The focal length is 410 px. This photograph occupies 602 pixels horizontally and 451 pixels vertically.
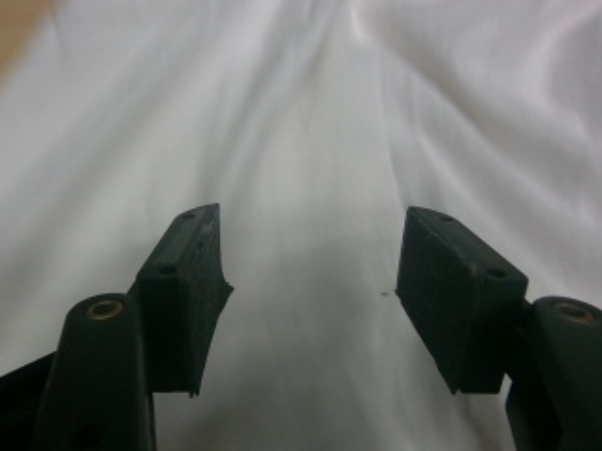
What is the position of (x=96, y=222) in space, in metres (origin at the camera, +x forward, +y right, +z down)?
(0.141, -0.073, -0.001)

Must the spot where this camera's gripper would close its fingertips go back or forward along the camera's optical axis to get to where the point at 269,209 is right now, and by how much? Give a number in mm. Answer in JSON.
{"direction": "forward", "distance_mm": 39}

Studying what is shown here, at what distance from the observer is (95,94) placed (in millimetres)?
163

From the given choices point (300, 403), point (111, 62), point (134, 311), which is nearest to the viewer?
point (134, 311)

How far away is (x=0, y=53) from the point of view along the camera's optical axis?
6.51 inches

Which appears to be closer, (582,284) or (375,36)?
(582,284)

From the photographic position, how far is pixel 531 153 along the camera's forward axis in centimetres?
17.8

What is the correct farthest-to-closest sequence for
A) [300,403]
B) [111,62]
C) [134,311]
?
1. [111,62]
2. [300,403]
3. [134,311]

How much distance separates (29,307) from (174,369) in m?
0.079

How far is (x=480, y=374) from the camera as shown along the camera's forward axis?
80mm

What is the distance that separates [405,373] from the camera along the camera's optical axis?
124 mm

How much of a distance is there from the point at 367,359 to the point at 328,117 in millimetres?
101

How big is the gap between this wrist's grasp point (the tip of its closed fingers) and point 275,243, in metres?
0.034

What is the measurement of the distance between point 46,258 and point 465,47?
0.680 feet

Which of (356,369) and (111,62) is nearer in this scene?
(356,369)

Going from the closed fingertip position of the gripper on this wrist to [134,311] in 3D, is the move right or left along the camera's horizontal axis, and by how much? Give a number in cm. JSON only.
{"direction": "left", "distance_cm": 3.0}

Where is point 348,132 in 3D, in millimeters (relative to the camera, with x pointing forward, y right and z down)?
(175, 20, -39)

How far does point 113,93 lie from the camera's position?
16.4 cm

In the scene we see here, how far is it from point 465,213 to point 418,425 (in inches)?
3.20

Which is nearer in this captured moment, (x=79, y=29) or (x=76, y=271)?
(x=76, y=271)

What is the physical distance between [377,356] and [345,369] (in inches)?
0.45

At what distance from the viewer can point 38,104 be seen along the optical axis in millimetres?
157

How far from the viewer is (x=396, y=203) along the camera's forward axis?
0.161 metres

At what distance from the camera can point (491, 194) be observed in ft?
0.547

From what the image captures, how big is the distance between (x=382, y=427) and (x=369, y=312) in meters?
0.035

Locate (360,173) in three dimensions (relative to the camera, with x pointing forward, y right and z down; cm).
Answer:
(16.5, 2.3, -2.1)

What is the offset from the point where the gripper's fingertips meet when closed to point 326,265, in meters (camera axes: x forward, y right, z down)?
(0.031, 0.007, 0.007)
